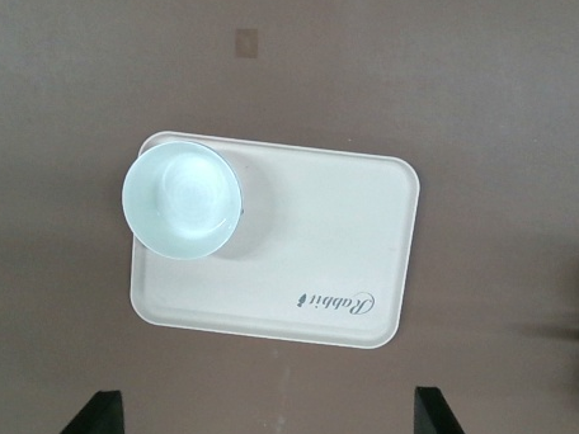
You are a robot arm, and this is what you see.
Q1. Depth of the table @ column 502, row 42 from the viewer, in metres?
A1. 0.505

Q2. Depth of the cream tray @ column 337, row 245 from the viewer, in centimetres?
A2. 54.8

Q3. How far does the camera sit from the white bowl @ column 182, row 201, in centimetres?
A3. 52.6

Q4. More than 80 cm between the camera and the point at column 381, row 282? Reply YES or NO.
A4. NO

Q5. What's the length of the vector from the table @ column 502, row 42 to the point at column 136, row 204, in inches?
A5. 16.2

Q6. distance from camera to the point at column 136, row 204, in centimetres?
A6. 49.4

